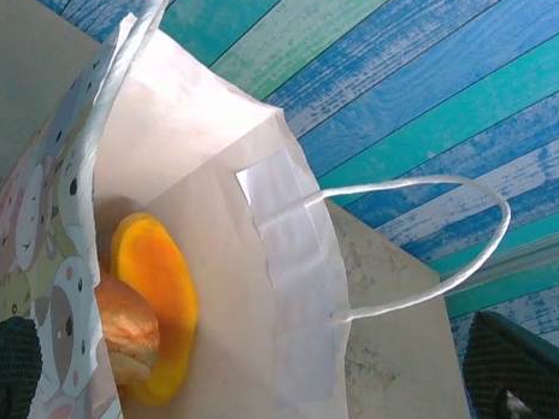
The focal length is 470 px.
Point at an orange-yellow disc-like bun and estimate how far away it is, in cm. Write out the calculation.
Location: (160, 297)
Opposite edges: (149, 214), (163, 403)
Apparent size = sqrt((163 - 149)^2 + (403 - 214)^2) = 190 px
True size ≈ 12.5 cm
Depth = focal length * true size / apparent size = 470 * 12.5 / 190 = 30.9 cm
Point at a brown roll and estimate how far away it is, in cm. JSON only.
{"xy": [128, 326], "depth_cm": 22.7}
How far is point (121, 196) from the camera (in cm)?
36.5
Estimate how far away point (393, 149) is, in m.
0.766
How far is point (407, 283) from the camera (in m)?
0.900
